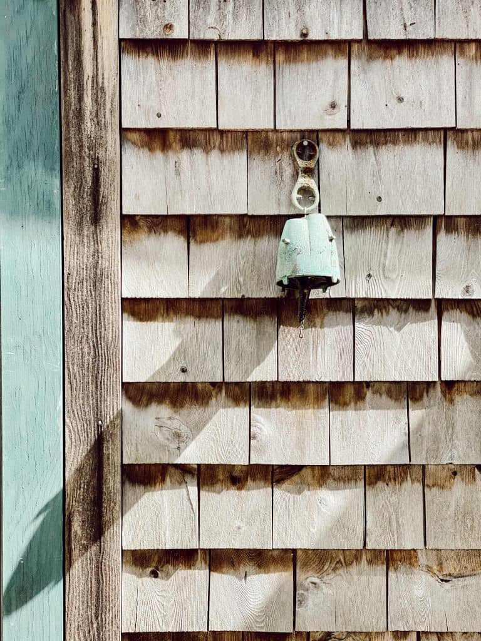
the metal ring hook near (305, 178) z distance from camera - 119.8 centimetres
the metal ring hook near (305, 178) longest visible dimension - 11.4 centimetres
